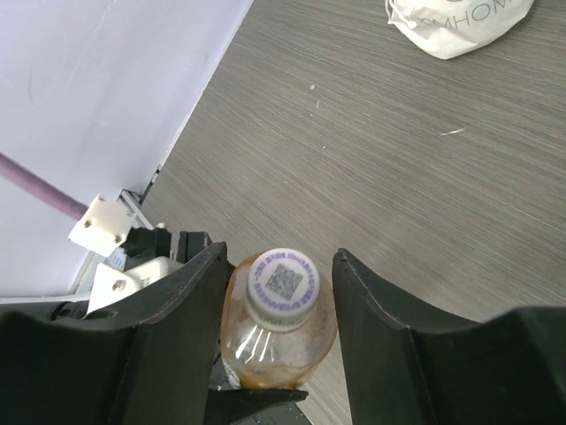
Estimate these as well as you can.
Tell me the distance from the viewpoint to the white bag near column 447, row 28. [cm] It's about 35.1 cm away.
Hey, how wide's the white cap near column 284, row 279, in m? Approximately 0.028 m.
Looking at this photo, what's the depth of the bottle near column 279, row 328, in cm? About 13.4 cm.
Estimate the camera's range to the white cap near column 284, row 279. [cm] That's 13.5 cm.
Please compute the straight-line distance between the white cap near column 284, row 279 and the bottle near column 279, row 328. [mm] 19 mm or so.
